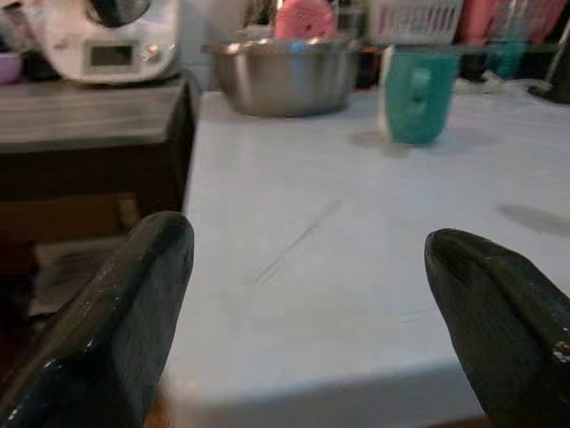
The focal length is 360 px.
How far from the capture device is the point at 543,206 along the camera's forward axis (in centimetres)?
27.5

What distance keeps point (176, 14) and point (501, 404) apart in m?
0.94

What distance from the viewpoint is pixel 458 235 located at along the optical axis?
90mm

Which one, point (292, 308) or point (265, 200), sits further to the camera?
point (265, 200)

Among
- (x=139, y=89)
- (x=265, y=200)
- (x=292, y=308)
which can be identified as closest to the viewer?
(x=292, y=308)

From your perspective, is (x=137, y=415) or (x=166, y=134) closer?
(x=137, y=415)

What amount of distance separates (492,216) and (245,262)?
0.600 ft

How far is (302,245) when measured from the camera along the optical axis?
227 mm

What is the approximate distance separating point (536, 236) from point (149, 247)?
25.2cm

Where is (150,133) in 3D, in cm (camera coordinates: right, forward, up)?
(-18.2, 47.4, 10.3)

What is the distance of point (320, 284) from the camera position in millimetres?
194

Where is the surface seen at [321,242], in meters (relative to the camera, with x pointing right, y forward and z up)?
(0.021, 0.231, -0.019)

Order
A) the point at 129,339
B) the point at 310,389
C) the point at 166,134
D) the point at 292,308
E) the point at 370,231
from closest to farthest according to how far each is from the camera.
the point at 129,339 → the point at 310,389 → the point at 292,308 → the point at 370,231 → the point at 166,134

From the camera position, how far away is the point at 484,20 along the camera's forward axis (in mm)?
809

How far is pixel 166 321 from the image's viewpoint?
3.17 inches

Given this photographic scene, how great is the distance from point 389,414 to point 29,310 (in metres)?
0.95

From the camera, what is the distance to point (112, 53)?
0.78m

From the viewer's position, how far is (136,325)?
64mm

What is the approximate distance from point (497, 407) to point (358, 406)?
0.269ft

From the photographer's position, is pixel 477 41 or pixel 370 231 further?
pixel 477 41

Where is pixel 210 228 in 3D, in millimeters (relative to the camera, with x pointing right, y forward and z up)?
(-54, 247, -12)

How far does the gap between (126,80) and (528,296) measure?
859mm

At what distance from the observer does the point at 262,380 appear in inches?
5.61
